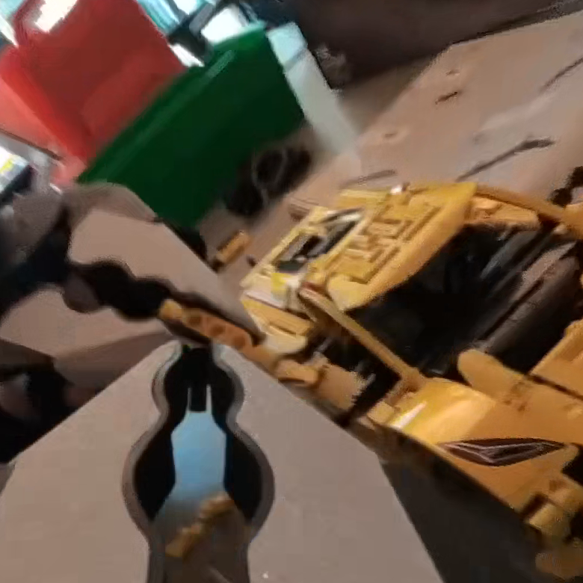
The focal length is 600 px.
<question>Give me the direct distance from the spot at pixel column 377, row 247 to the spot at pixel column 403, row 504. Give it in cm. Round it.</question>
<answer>18 cm.</answer>
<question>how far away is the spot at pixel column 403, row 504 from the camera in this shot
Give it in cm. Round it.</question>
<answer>9 cm.</answer>
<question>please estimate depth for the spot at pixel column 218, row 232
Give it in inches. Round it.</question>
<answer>24 in.</answer>
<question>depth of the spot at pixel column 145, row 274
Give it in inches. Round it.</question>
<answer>8 in.</answer>
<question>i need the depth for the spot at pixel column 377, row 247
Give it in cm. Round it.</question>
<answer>26 cm.</answer>
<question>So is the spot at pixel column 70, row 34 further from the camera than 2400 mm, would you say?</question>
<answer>No.</answer>
